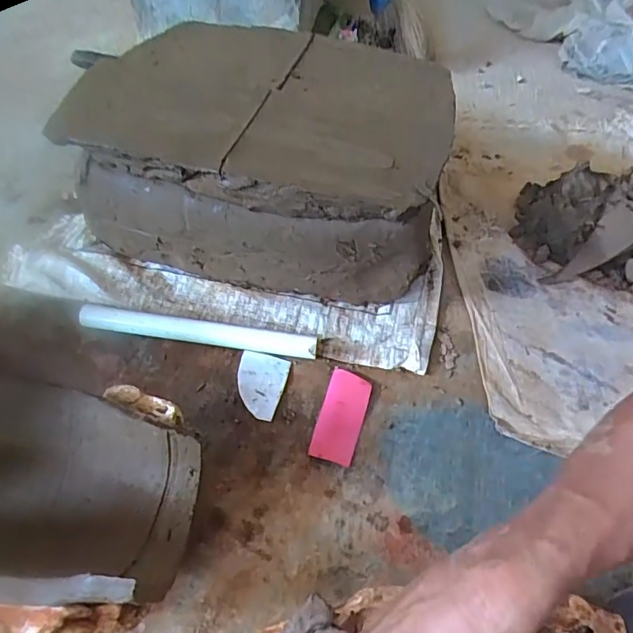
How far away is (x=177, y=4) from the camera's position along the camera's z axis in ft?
3.635

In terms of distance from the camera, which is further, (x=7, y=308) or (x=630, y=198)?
(x=630, y=198)

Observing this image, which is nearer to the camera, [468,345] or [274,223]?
[274,223]

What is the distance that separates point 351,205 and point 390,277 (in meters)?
0.115

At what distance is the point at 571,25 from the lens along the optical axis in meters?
1.192

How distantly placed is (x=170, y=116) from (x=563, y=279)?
53.3 cm

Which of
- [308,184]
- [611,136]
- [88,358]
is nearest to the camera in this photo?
[308,184]

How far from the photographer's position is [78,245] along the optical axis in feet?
2.164

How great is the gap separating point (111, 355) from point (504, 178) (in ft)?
2.208

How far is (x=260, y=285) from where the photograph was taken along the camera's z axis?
24.54 inches

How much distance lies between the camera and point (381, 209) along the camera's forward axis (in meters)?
0.495

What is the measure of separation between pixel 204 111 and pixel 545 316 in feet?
1.557

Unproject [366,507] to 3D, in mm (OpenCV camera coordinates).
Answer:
(46, 176, 462)

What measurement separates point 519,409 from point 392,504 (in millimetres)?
180

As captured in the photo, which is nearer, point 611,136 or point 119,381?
point 119,381

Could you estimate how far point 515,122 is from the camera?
98.7cm

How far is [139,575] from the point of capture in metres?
0.349

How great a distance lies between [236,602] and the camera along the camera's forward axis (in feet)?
1.331

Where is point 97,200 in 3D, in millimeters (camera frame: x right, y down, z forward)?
(-255, -135, 583)

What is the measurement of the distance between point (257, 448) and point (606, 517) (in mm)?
311

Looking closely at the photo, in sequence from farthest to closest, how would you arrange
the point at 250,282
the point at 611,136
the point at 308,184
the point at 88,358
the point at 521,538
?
the point at 611,136 → the point at 250,282 → the point at 88,358 → the point at 308,184 → the point at 521,538

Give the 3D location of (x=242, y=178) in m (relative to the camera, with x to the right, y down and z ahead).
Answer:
(-0.073, -0.136, 0.492)

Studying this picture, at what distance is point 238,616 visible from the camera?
400mm
